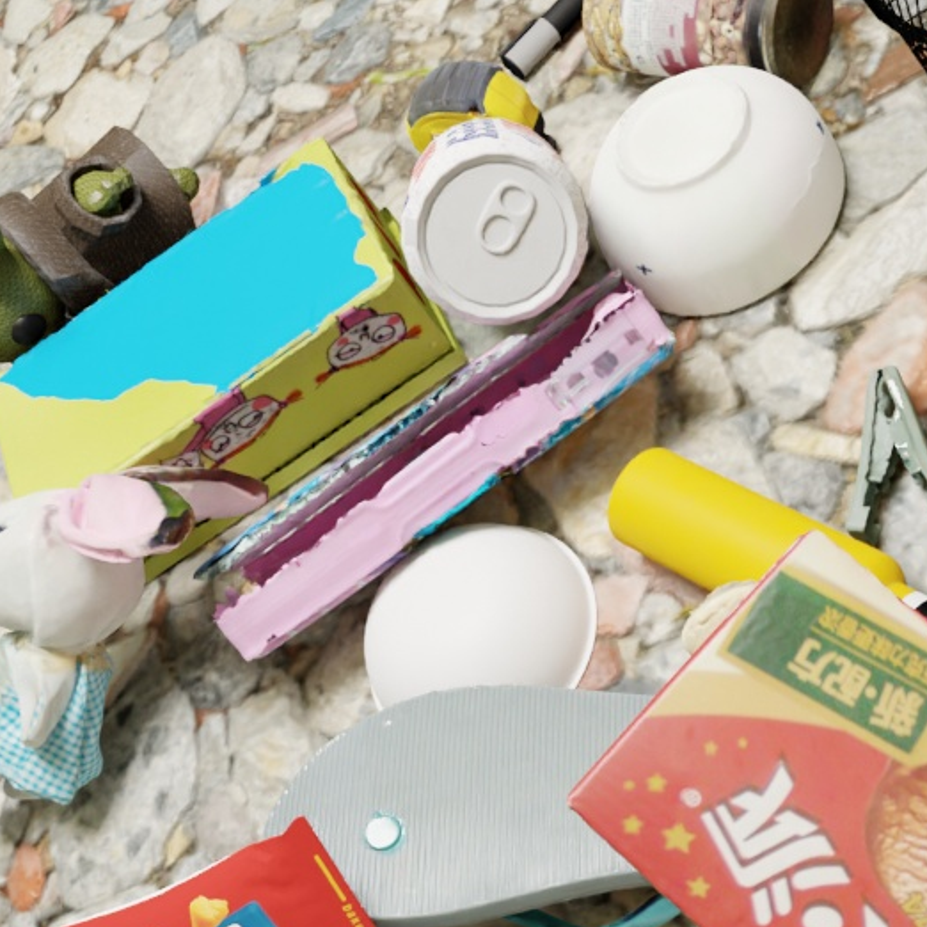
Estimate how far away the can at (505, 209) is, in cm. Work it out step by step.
Opposite edges: (494, 118), (494, 326)
Real size ≈ 9.2 cm
Size in the image = 326 - 118 = 208 px
Focal length ≈ 1630 px
Distance = focal length · real size / size in the image = 1630 · 9.2 / 208 = 72.1 cm
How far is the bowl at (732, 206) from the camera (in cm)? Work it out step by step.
Opposite edges: (586, 189), (846, 187)
Real size ≈ 11.5 cm
Size in the image = √((846 - 586)² + (189 - 187)²) = 260 px
Distance = focal length · real size / size in the image = 1630 · 11.5 / 260 = 72.1 cm
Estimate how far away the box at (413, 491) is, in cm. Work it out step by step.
Opposite edges: (215, 624), (646, 300)
Real size ≈ 23.6 cm
Size in the image = √((646 - 215)² + (624 - 300)²) = 539 px
Distance = focal length · real size / size in the image = 1630 · 23.6 / 539 = 71.4 cm
